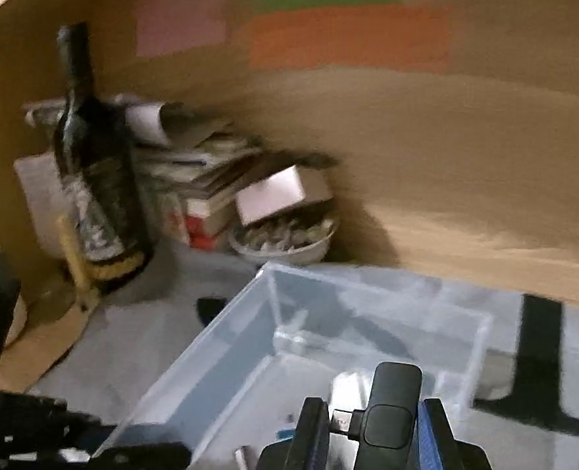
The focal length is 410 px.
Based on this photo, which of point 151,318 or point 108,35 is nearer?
point 151,318

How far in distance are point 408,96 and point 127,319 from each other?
13.22 inches

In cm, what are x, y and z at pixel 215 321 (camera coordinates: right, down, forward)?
(-4.7, 5.2, 24.7)

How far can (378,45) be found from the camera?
34.6 cm

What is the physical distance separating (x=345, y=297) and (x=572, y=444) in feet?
0.63

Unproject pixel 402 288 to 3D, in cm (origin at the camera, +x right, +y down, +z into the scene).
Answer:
(10.5, 4.9, 36.5)

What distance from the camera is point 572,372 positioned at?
0.25 m

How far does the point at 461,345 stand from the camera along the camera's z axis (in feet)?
0.77

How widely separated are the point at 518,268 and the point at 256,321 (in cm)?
26.8

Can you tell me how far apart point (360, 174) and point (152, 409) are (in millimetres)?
304

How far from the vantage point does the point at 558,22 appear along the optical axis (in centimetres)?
25.2

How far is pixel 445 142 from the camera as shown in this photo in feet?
1.17

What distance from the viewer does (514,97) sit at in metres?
0.30

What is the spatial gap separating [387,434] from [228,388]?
0.577 feet

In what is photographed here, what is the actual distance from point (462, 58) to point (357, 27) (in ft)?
0.33

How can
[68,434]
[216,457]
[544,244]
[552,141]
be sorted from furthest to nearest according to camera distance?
[544,244] > [552,141] > [216,457] > [68,434]

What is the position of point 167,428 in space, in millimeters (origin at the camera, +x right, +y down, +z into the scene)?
(-76, 107, 211)

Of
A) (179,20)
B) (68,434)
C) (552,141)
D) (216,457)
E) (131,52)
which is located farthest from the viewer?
(131,52)

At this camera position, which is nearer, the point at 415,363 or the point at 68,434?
the point at 68,434

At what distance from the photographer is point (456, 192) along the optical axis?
36.9cm

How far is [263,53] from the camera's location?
0.41 metres

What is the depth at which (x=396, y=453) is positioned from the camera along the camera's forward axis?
0.11 meters

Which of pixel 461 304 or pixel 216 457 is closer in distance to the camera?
pixel 216 457
